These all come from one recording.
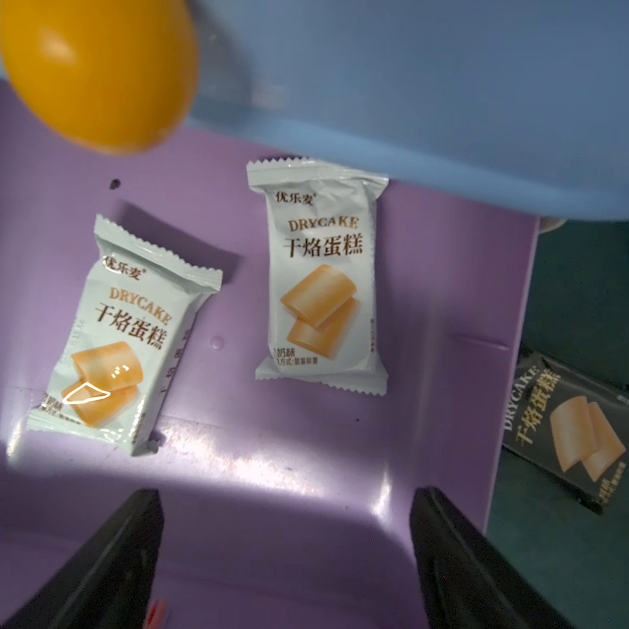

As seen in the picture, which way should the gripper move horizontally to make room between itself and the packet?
Right.
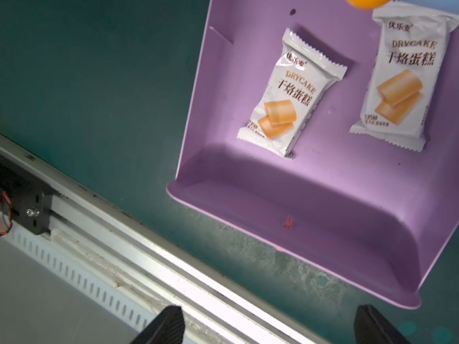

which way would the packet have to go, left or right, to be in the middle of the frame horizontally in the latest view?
Left.
